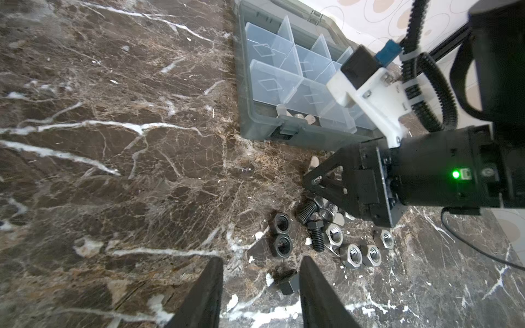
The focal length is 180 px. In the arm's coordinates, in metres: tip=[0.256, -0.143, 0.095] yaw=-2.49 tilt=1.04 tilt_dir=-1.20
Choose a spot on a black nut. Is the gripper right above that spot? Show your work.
Black nut: pixel (281, 245)
Spot straight below the gripper: (218, 269)
Gap right in the picture ~ 0.065 m
Gap up in the picture ~ 0.021 m
Picture right, in the arm's axes = (cos(yaw), sin(yaw)) = (cos(-2.49), sin(-2.49)) = (-0.795, -0.606)
Picture up, in the arm's axes = (-sin(yaw), cos(yaw)) = (0.606, -0.795)
Move = gap right * picture right + gap up * picture up = 0.065 * (-0.795, -0.606) + 0.021 * (0.606, -0.795) = (-0.039, -0.056) m
New position = tip + move = (0.256, -0.143) + (-0.039, -0.056) = (0.217, -0.199) m
Distance to move = sqrt((-0.039)**2 + (-0.056)**2) = 0.068 m
Lined up (within 0.02 m)? 0.068 >= 0.02, so no
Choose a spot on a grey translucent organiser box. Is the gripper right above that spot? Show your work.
Grey translucent organiser box: pixel (287, 47)
Spot straight below the gripper: (218, 269)
Gap right in the picture ~ 0.057 m
Gap up in the picture ~ 0.263 m
Picture right, in the arm's axes = (cos(yaw), sin(yaw)) = (cos(-2.49), sin(-2.49)) = (-0.795, -0.606)
Picture up, in the arm's axes = (-sin(yaw), cos(yaw)) = (0.606, -0.795)
Move = gap right * picture right + gap up * picture up = 0.057 * (-0.795, -0.606) + 0.263 * (0.606, -0.795) = (0.114, -0.244) m
New position = tip + move = (0.256, -0.143) + (0.114, -0.244) = (0.370, -0.387) m
Distance to move = sqrt(0.114**2 + (-0.244)**2) = 0.269 m
Lined up (within 0.02 m)? 0.269 >= 0.02, so no
